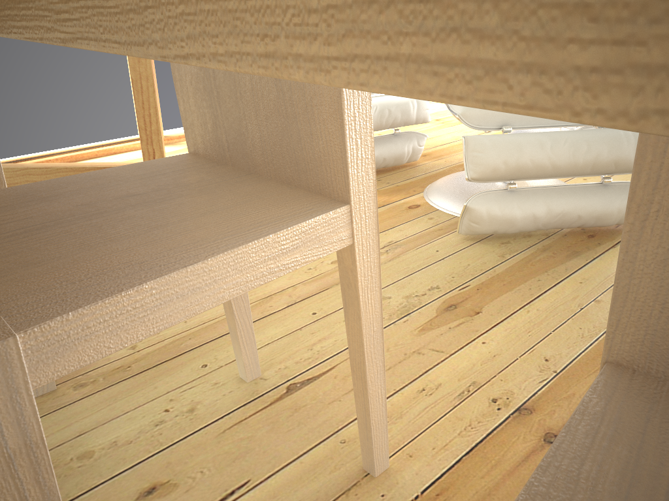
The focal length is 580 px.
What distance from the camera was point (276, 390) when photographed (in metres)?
1.04

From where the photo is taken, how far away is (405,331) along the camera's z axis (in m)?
1.21

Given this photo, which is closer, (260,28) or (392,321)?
(260,28)

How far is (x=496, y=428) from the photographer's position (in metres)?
0.94

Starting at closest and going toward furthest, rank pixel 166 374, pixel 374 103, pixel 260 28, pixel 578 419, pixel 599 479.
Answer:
pixel 260 28 → pixel 599 479 → pixel 578 419 → pixel 166 374 → pixel 374 103

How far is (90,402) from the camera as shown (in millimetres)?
1021

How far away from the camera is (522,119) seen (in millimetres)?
1622

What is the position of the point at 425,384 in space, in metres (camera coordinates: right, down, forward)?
(0.16, 0.27, 1.05)

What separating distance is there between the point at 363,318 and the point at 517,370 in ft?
1.62

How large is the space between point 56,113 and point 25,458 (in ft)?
6.30

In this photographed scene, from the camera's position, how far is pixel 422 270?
1482 mm

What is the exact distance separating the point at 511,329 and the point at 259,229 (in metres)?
0.80

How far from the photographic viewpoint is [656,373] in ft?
1.14

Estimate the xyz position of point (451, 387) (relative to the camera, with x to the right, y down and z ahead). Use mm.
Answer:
(209, 277, 1037)

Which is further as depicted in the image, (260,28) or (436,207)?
(436,207)

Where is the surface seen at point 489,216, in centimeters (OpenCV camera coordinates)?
(43, -5, 159)

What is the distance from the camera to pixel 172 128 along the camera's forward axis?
9.41 ft

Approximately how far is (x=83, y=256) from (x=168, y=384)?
1.96 feet

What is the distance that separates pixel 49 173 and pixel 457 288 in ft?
5.26

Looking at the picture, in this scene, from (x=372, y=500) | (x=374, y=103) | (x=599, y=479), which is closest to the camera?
(x=599, y=479)

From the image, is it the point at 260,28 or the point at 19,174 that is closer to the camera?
the point at 260,28

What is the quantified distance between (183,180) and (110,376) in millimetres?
532

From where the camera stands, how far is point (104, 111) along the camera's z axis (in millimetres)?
2080
